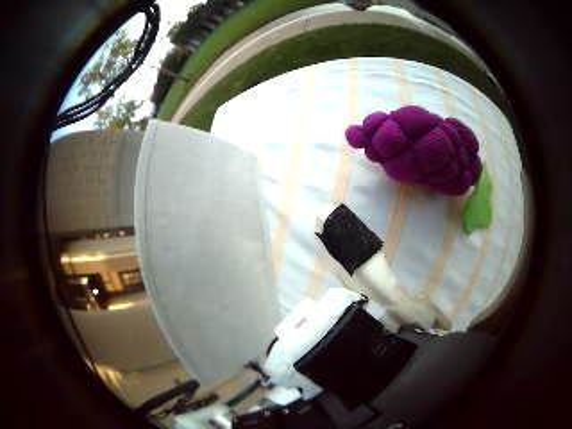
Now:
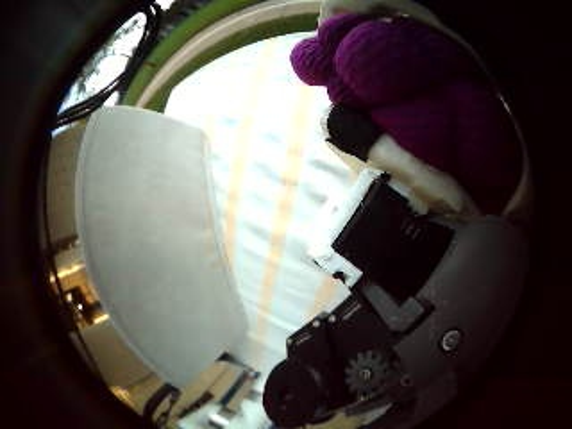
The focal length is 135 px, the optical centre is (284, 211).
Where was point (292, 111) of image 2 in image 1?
[337, 138]
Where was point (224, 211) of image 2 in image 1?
[273, 226]
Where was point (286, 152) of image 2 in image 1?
[334, 176]
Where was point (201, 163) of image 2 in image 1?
[252, 182]
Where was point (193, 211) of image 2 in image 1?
[246, 225]
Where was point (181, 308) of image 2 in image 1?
[227, 311]
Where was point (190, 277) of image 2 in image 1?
[239, 284]
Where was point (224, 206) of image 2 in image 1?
[273, 221]
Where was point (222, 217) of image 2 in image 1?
[271, 231]
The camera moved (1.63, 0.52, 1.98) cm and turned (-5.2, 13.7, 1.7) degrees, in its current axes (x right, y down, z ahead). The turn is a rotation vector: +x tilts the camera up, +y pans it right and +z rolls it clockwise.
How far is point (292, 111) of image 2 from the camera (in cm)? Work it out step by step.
Same point in image 1: (337, 138)
Lens distortion: too large to triangulate
Depth by eye: about 11.9 cm
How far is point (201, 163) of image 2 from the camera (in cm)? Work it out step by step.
Same point in image 1: (252, 182)
Lens distortion: too large to triangulate
Depth by eye: about 15.7 cm
